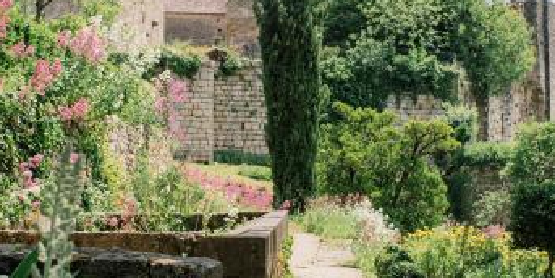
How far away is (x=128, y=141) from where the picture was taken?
13.3m

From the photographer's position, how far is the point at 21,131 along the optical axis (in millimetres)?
9004

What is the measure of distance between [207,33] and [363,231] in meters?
32.2

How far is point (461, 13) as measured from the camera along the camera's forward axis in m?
30.3

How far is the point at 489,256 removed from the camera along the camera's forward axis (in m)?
11.0

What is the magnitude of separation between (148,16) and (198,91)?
9.39 metres

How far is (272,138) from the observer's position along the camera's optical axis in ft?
58.0

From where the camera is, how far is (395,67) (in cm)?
2699

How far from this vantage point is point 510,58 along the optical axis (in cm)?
3189

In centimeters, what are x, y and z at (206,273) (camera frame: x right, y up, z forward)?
(-24, -45, 305)

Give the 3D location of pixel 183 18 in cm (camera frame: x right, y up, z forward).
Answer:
(-446, 573, 4336)

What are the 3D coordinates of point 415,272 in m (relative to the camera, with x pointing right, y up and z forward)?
(1.03, -1.00, 6.95)

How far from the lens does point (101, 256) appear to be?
122 inches

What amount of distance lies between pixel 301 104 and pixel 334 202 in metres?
2.04

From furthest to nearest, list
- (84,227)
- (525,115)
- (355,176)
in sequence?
(525,115) → (355,176) → (84,227)

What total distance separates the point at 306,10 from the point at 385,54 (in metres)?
9.48

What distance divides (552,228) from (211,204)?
3.34 metres

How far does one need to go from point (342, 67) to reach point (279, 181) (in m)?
9.71

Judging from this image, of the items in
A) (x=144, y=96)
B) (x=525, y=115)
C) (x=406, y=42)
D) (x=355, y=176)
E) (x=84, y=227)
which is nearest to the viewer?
(x=84, y=227)

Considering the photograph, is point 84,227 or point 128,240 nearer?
point 128,240

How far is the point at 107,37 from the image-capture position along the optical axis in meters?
11.4

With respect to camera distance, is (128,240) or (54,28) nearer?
(128,240)

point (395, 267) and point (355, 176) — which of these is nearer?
point (395, 267)
